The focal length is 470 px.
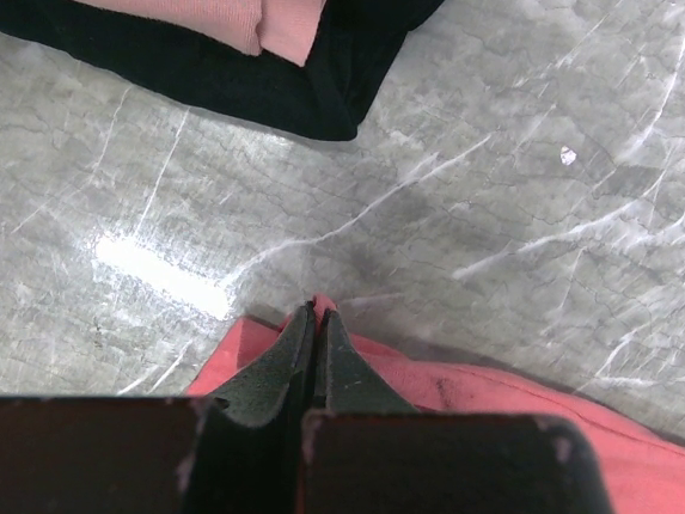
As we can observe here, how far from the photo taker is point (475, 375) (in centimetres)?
19.9

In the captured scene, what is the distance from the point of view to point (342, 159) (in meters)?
0.181

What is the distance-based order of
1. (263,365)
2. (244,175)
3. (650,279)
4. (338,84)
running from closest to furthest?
(263,365)
(338,84)
(244,175)
(650,279)

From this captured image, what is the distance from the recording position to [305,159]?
180 millimetres

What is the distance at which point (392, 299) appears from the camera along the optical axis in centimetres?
19.3

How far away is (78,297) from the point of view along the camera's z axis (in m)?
0.182

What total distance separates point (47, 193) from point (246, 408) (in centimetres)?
14.7

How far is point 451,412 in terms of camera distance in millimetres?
34

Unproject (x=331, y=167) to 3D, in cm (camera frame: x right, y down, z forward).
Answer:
(-0.4, -3.4, 18.1)

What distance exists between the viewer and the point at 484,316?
0.198 metres

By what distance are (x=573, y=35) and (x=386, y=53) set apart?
0.243 feet

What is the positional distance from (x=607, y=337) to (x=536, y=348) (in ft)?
0.108

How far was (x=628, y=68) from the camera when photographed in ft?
0.602

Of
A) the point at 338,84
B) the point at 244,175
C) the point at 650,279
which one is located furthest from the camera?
the point at 650,279

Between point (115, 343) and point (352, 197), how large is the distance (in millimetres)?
112

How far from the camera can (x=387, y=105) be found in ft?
0.586

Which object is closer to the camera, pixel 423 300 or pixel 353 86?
pixel 353 86

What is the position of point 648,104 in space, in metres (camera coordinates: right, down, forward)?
(0.122, -0.061, 0.187)

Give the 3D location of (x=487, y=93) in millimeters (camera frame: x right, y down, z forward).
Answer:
(56, -63, 181)

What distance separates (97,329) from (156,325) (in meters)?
0.023

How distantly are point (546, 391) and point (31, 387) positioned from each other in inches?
8.57

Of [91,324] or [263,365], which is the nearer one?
[263,365]

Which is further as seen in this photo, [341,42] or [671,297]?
[671,297]
